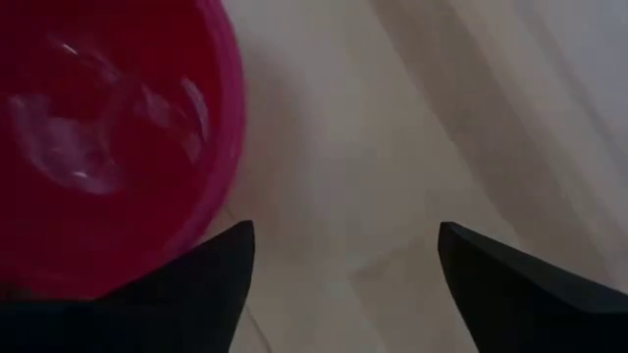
Operator: what move, relative to the hand itself, reaches the bowl at [98, 147]
Robot: Left by 101 mm, then up by 21 mm, then forward by 32 mm
